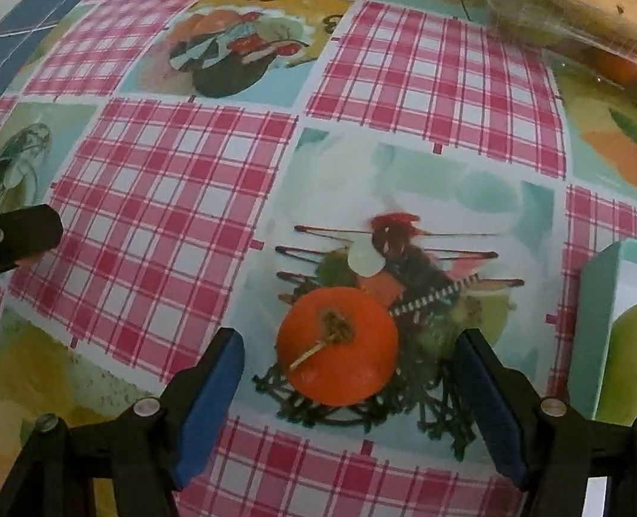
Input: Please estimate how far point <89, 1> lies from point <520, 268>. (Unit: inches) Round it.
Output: Roughly 17 inches.
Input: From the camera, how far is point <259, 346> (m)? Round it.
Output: About 0.13 metres from the camera.
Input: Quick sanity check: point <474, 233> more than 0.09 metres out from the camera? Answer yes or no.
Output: yes
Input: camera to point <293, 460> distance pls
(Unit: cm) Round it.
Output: 11 centimetres from the camera.
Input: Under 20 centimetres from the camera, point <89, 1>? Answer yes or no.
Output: no
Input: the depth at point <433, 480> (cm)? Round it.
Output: It's 10 centimetres away.
